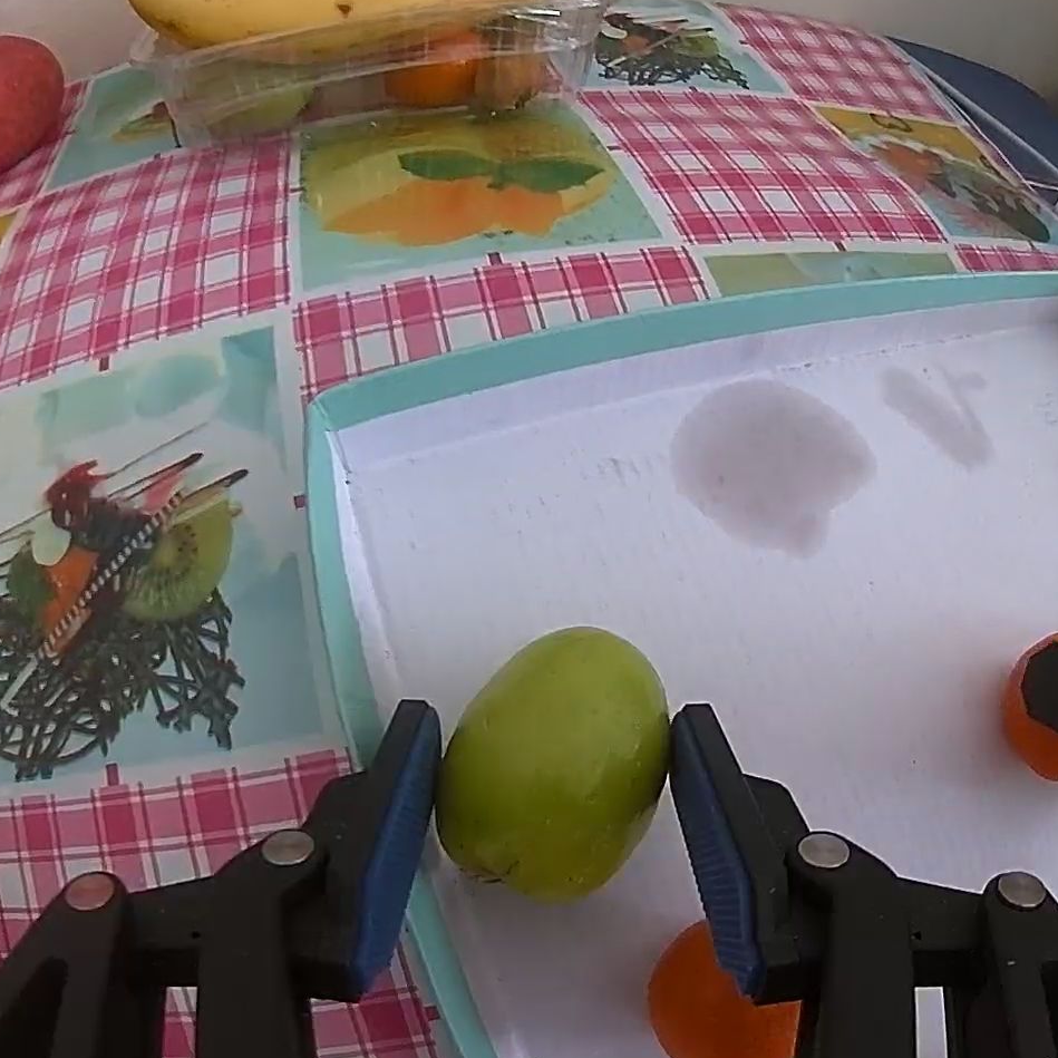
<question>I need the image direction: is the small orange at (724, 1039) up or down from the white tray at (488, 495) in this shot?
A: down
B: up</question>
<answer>A</answer>
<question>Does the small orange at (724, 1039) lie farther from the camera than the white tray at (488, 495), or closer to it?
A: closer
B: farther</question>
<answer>A</answer>
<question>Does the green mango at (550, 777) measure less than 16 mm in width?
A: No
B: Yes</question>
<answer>A</answer>
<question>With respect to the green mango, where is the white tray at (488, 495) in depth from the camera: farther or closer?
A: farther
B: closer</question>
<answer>A</answer>
